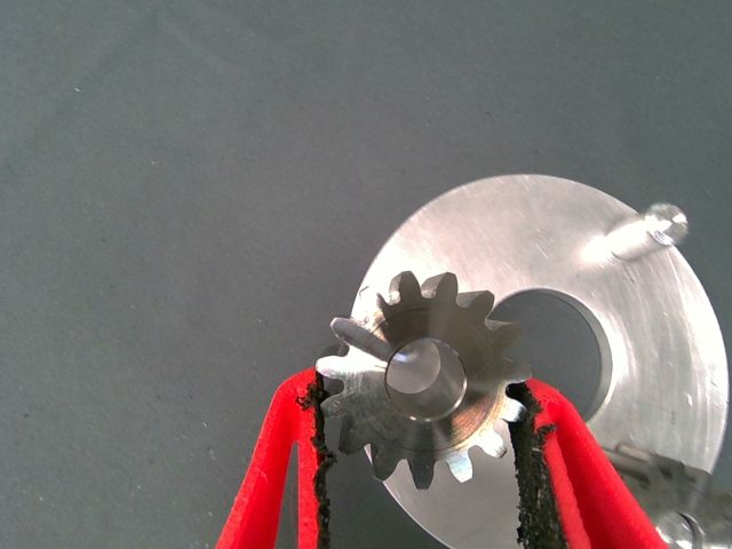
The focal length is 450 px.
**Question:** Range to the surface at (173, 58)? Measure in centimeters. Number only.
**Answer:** 16.1

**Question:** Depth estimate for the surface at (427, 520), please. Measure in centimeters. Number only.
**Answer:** 13.9

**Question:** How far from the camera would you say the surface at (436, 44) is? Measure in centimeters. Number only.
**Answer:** 17.2

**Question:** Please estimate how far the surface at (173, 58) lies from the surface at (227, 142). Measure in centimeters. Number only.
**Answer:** 3.9

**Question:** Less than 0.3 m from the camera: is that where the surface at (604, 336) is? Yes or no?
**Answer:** Yes

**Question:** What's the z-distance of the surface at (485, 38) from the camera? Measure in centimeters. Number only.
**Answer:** 17.5

